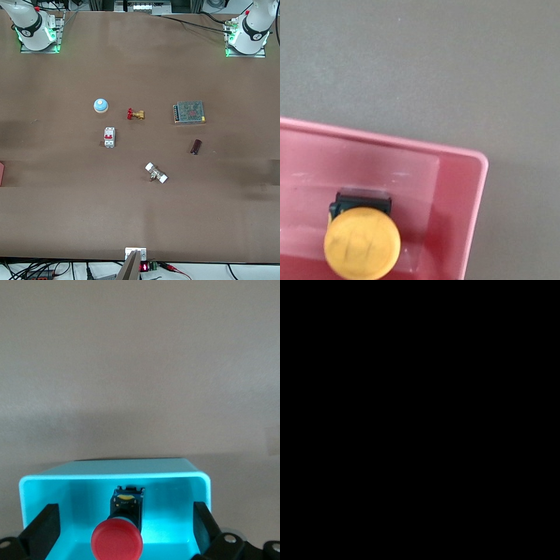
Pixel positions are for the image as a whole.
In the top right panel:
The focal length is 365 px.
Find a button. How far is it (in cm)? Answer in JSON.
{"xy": [361, 245], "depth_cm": 18.3}
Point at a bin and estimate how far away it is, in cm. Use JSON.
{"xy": [354, 133], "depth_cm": 19.0}
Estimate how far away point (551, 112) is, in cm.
26.5
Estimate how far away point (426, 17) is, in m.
0.252
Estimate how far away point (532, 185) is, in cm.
27.0
